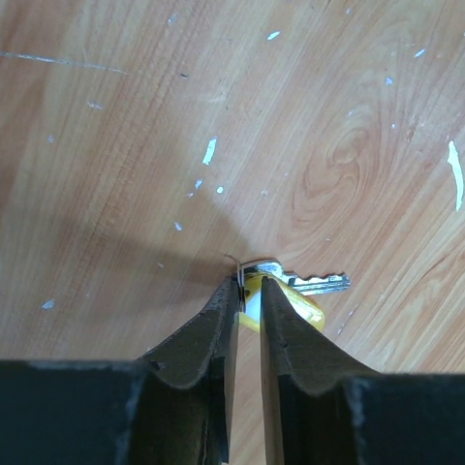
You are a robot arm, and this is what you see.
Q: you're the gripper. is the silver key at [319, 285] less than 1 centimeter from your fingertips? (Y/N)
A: N.
